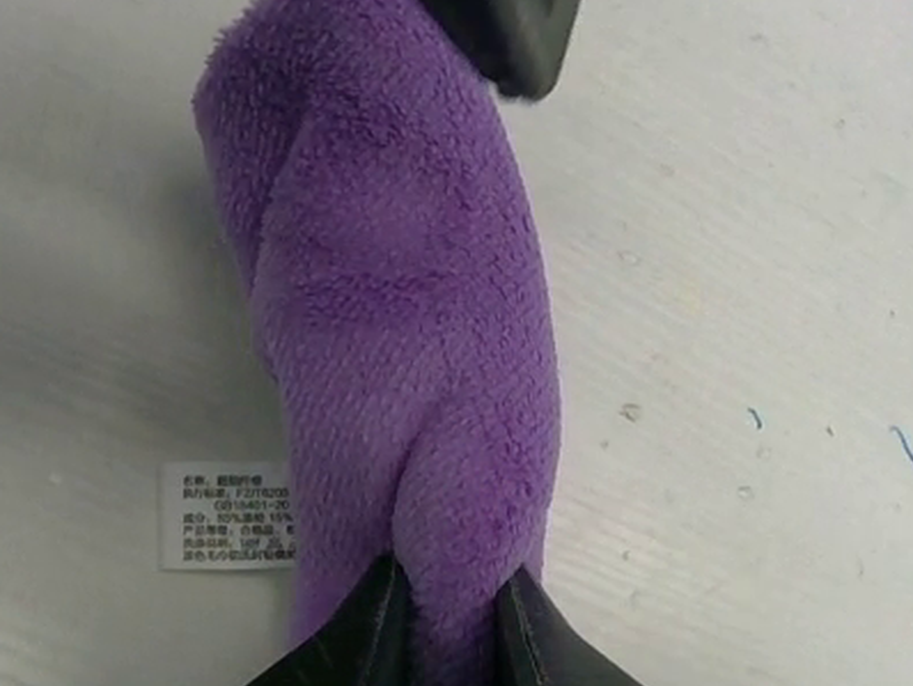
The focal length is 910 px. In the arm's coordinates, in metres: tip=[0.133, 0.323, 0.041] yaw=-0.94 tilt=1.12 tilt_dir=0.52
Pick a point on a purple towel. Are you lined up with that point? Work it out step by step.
Purple towel: at (386, 347)
Spot straight below the gripper: (452, 584)
Gap right in the picture ≈ -0.015 m
Gap up in the picture ≈ 0.031 m
Picture right, in the arm's axes = (cos(yaw), sin(yaw)) = (cos(-0.94), sin(-0.94)) = (0.590, -0.808)
Picture up, in the arm's axes = (-sin(yaw), cos(yaw)) = (0.808, 0.590)
Move = gap right × picture right + gap up × picture up = -0.015 × (0.590, -0.808) + 0.031 × (0.808, 0.590) = (0.016, 0.030) m
Target = tip + move = (0.133, 0.323) + (0.016, 0.030) = (0.149, 0.353) m
Distance to move = √(0.016² + 0.030²) = 0.034 m
Lined up (within 0.02 m)? 0.034 ≥ 0.02, so no
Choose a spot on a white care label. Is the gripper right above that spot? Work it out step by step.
White care label: at (225, 517)
Spot straight below the gripper: (452, 584)
Gap right in the picture ≈ -0.037 m
Gap up in the picture ≈ 0.015 m
Picture right, in the arm's axes = (cos(yaw), sin(yaw)) = (cos(-0.94), sin(-0.94)) = (0.590, -0.808)
Picture up, in the arm's axes = (-sin(yaw), cos(yaw)) = (0.808, 0.590)
Move = gap right × picture right + gap up × picture up = -0.037 × (0.590, -0.808) + 0.015 × (0.808, 0.590) = (-0.010, 0.039) m
Target = tip + move = (0.133, 0.323) + (-0.010, 0.039) = (0.123, 0.362) m
Distance to move = √((-0.010)² + 0.039²) = 0.040 m
Lined up (within 0.02 m)? 0.040 ≥ 0.02, so no
